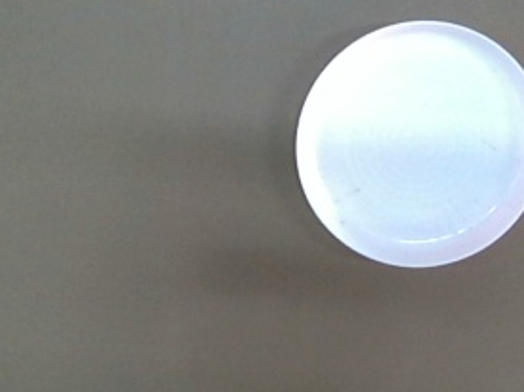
width across the white plate at (420, 127)	185 millimeters.
the white plate at (420, 127) camera range	551 millimeters.
